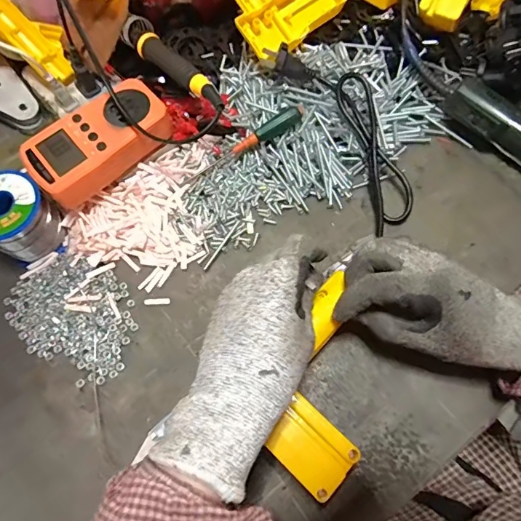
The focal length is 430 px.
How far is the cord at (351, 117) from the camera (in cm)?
40.9
